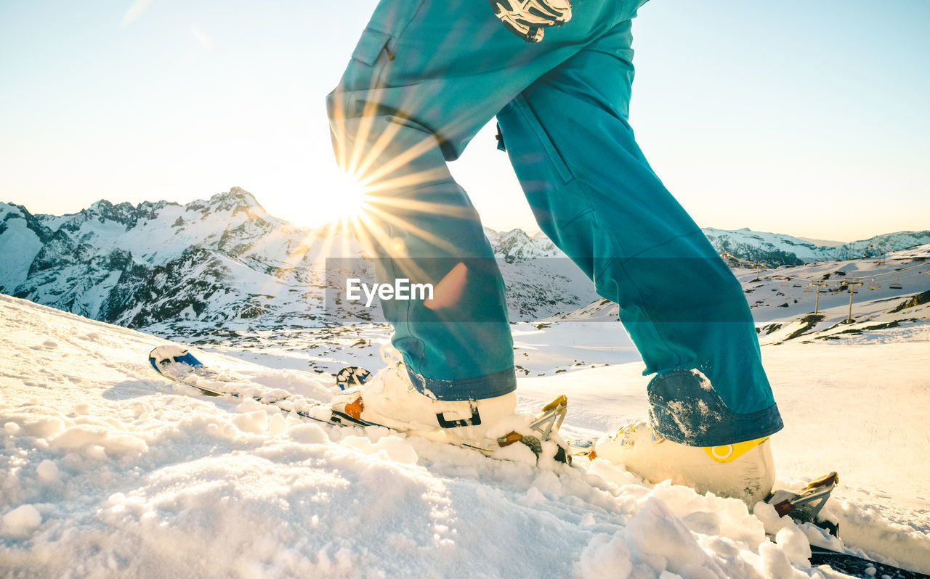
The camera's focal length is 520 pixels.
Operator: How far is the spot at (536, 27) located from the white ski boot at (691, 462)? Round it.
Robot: 70cm
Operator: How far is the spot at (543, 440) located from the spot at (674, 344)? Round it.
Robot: 26cm
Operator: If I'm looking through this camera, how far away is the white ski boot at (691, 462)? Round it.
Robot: 81cm
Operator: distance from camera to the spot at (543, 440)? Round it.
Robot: 85cm
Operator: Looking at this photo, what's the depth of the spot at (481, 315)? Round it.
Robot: 85cm
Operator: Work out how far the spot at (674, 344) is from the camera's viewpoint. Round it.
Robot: 78cm
